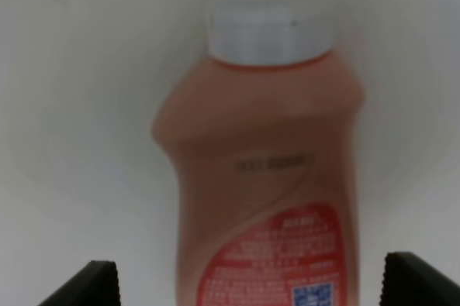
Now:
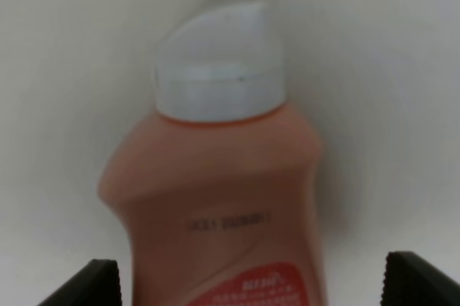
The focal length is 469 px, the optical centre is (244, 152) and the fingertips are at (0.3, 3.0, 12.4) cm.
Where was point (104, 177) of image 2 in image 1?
[158, 118]
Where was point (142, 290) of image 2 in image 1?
[189, 227]
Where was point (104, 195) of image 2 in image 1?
[157, 135]
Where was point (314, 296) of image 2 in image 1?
[348, 237]
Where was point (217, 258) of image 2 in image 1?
[261, 198]
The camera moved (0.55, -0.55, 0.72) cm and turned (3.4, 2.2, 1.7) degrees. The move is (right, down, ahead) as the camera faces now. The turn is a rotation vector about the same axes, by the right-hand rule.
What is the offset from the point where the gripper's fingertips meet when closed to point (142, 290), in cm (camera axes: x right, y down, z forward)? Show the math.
In image 1: (189, 227)
Lens distortion: small
With the camera's turn undone = (189, 227) rotated by (-3.4, -2.2, -1.7) degrees = (173, 258)
Disparity in y = 258 − 290 = -32 px
Pixels from centre = 258 − 152 = 106 px
Depth = (focal length × move down − pixels from centre × move ahead) / disparity = (469 × (-0.55) − 106 × 0.72) / (-32) = (-257.95 − 76.32) / (-32) = -334.27 / (-32) = 10.4 cm
Right of the camera = (x − centre x) × depth / focal length = (142 − 244) × 10.4 / 469 = -2.3 cm
Down from the camera = (y − centre y) × depth / focal length = (290 − 152) × 10.4 / 469 = 3.1 cm
Offset = (right, down, depth) − fingertips = (-2.3, 3.1, 10.4) − (0.3, 3.0, 12.4) = (-2.6, 0.1, -2.0) cm
Is that point where the fingertips would close? maybe
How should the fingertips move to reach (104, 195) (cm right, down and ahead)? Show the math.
In image 1: (157, 135)
Lens distortion: small
With the camera's turn undone = (157, 135) rotated by (-3.4, -2.2, -1.7) degrees = (138, 166)
Disparity in x = 138 − 104 = 34 px
Pixels from centre = 138 − 244 = -106 px
Depth = (focal length × move right − pixels from centre × move ahead) / disparity = (469 × 0.55 − (-106) × 0.72) / 34 = (257.95 − (-76.32)) / 34 = 334.27 / 34 = 9.8 cm
Right of the camera = (x − centre x) × depth / focal length = (104 − 244) × 9.8 / 469 = -2.9 cm
Down from the camera = (y − centre y) × depth / focal length = (195 − 152) × 9.8 / 469 = 0.9 cm
Offset = (right, down, depth) − fingertips = (-2.9, 0.9, 9.8) − (0.3, 3.0, 12.4) = (-3.2, -2.1, -2.6) cm
Is that point where the fingertips would close? no
